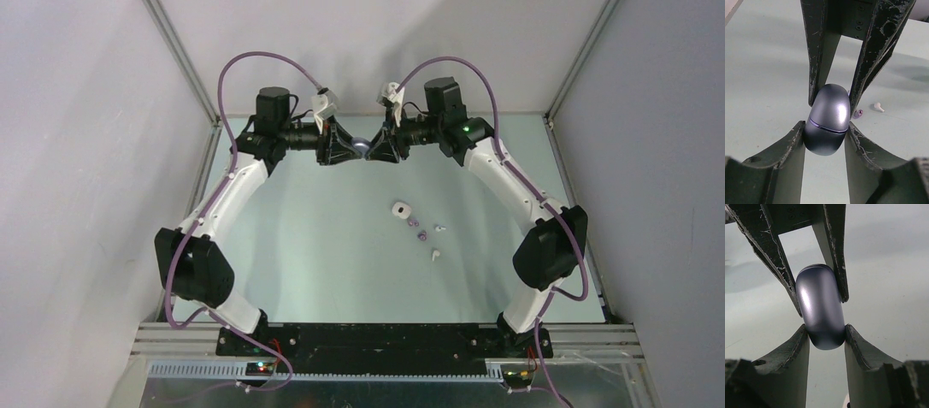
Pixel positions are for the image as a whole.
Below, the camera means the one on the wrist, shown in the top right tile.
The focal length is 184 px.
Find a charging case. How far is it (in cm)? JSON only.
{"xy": [827, 119], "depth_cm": 11.6}
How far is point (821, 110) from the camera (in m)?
0.12
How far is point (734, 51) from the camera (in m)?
0.55
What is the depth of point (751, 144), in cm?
42.5
